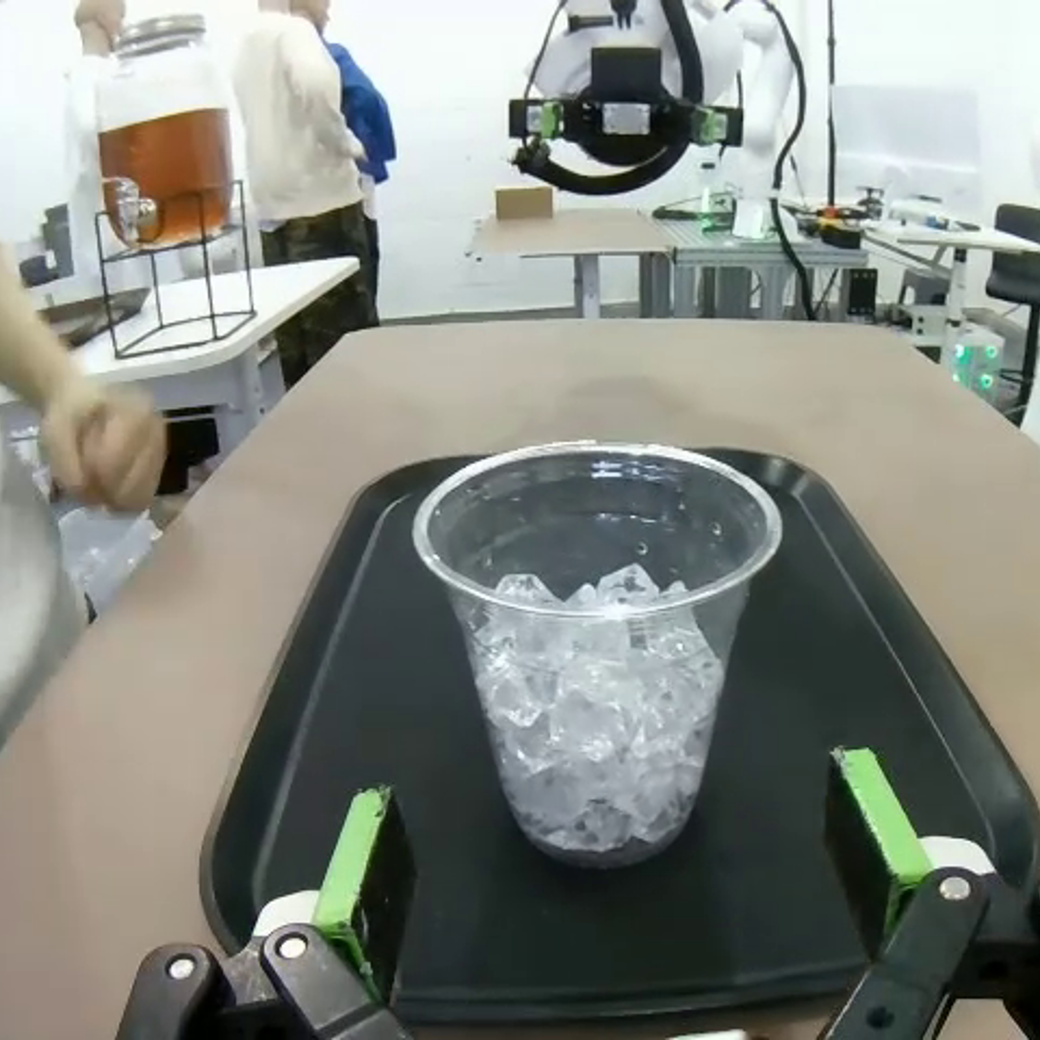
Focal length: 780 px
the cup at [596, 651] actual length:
11 centimetres
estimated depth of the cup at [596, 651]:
18 centimetres
